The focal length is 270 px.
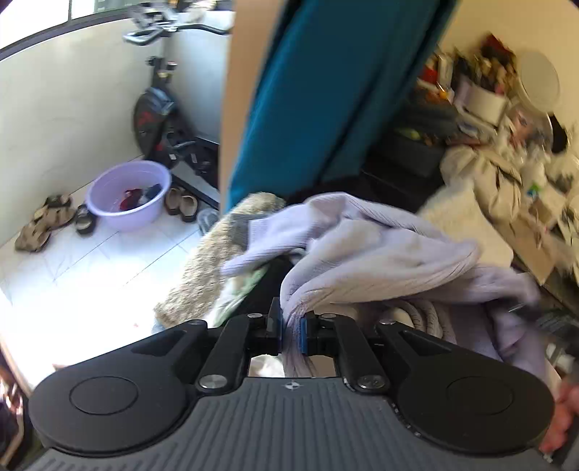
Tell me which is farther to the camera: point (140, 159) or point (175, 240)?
point (140, 159)

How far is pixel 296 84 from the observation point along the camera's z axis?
1.142ft

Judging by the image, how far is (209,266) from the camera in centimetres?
40.5

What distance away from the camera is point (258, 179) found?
52.1 centimetres

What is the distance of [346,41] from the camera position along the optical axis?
11.25 inches

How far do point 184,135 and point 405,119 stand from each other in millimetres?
911

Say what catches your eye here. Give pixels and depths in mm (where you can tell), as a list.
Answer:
- pale lavender ribbed garment [380,250]
- shaggy tan rug [214,261]: 415 mm
- lilac plastic basin [129,196]: 1233 mm
- exercise bike [159,116]: 1087 mm
- teal curtain [326,98]: 362 mm

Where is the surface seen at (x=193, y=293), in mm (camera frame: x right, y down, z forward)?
(-139, 79, 366)

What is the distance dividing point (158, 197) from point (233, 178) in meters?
0.717

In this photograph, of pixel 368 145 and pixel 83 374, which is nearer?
pixel 83 374

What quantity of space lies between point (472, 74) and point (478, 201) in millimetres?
420

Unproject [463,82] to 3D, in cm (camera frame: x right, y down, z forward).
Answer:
(48.7, -44.1, 55.1)

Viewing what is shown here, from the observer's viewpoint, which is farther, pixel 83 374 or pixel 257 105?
pixel 257 105

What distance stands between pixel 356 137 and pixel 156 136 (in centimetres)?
112.9

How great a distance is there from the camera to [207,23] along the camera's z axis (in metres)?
1.004

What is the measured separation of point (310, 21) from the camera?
0.263m

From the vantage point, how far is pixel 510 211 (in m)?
0.404

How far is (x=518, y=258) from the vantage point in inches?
15.53
